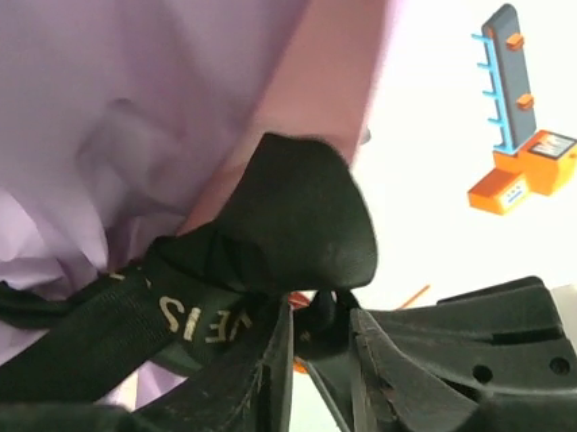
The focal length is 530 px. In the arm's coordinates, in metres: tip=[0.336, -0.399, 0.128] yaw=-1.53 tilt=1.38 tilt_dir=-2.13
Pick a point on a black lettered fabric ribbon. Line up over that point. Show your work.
Black lettered fabric ribbon: at (295, 231)
Going straight down, the gripper lands at: (215, 290)
Error right in the image ≈ 0.019 m
Error up in the image ≈ 0.016 m
Image right, in the arm's axes = (cos(yaw), sin(yaw)) = (cos(-1.53), sin(-1.53)) = (0.041, -0.999)
Image up, in the arm's axes = (-sin(yaw), cos(yaw)) = (0.999, 0.041)
Move = error right × image right + error up × image up = 0.019 × (0.041, -0.999) + 0.016 × (0.999, 0.041) = (0.017, -0.018) m
New position = tip + move = (0.336, -0.399) + (0.017, -0.018) = (0.353, -0.417) m
Length of the move = √(0.017² + (-0.018)²) = 0.025 m
Lined up to begin with (within 0.02 m)? 0.025 ≥ 0.02, so no
